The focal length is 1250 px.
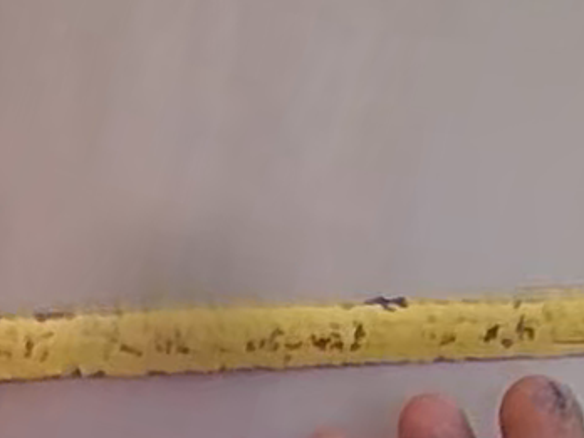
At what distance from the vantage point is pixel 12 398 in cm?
28.6

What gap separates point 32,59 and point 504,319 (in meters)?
0.129

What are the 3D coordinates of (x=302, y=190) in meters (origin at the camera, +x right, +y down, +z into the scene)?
(0.002, -0.007, 0.303)

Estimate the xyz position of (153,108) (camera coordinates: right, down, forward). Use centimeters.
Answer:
(-3.2, -2.6, 29.2)

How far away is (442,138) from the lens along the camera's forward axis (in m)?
0.305

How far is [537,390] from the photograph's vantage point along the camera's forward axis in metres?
0.294

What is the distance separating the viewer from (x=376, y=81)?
0.296 metres

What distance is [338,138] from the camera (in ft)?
0.982

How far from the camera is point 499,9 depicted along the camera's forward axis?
0.957 feet

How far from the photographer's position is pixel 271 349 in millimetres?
297

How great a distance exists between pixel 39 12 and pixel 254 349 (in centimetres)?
9.2

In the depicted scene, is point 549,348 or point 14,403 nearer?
point 14,403

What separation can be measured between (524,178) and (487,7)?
1.80 inches

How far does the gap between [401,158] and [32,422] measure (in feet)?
0.355

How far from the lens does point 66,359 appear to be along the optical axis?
28.3 cm

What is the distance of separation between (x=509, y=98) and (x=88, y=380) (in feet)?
0.392

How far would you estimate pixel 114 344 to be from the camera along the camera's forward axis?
286mm

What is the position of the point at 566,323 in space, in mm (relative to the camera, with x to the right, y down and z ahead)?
(67, 26, 314)

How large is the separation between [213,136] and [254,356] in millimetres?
53
